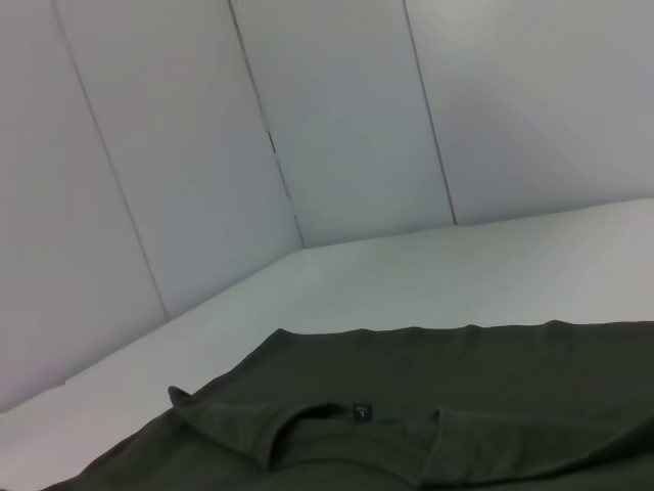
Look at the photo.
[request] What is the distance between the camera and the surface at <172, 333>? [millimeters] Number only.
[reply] 1001
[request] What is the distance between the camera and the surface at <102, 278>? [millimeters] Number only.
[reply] 1013
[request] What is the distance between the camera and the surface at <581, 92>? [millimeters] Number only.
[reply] 924
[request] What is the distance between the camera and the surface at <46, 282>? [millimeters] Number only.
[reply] 943
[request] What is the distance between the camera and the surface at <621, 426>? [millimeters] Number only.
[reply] 415
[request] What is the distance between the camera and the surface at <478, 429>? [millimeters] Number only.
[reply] 459
